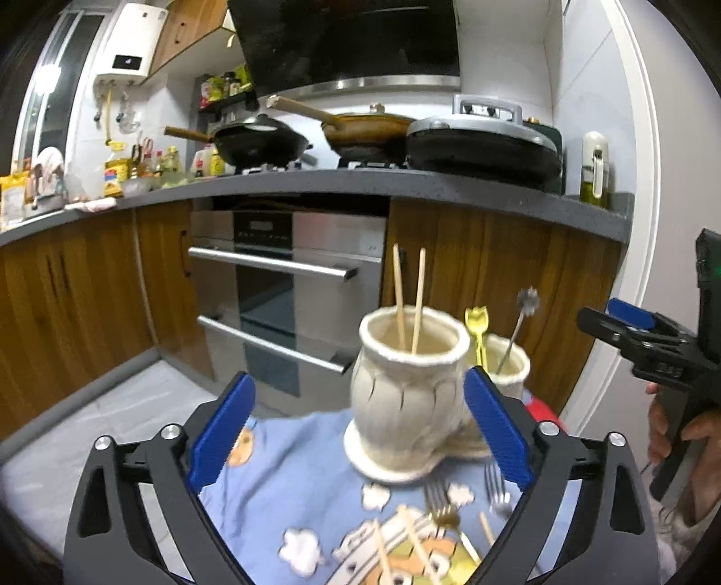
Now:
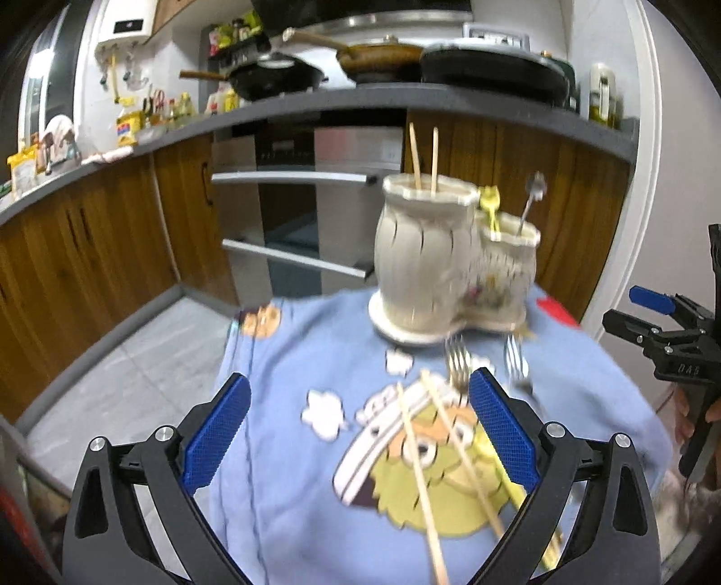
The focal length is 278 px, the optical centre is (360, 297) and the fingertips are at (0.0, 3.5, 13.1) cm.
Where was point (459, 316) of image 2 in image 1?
[439, 449]
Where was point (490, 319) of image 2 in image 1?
[471, 448]
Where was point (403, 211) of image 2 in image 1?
[382, 370]
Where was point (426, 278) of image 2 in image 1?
[405, 433]
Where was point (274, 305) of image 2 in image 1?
[246, 428]
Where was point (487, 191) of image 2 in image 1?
[475, 312]
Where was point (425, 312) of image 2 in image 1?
[404, 455]
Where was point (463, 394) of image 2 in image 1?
[440, 527]
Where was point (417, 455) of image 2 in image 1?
out of view
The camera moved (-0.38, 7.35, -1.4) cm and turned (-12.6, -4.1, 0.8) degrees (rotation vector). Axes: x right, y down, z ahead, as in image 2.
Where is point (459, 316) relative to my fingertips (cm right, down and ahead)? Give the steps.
In image 1: (439, 449)
Lens distortion: too large to triangulate
Depth ≈ 26.8 cm
Right of the camera ≈ 10.0 cm
Down from the camera ≈ 1.9 cm
Offset = (right, down, depth) − fingertips = (10.0, 1.9, 26.8) − (0.0, 3.5, 13.1) = (10.0, -1.6, 13.7) cm
If I closed now, would that point be between the fingertips? no
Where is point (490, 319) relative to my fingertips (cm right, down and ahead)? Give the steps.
In image 1: (471, 448)
Lens distortion: too large to triangulate
Depth ≈ 26.7 cm
Right of the camera ≈ 13.4 cm
Down from the camera ≈ 2.3 cm
Offset = (right, down, depth) − fingertips = (13.4, 2.3, 26.7) − (0.0, 3.5, 13.1) = (13.4, -1.2, 13.6) cm
If I closed now, would that point be between the fingertips? no
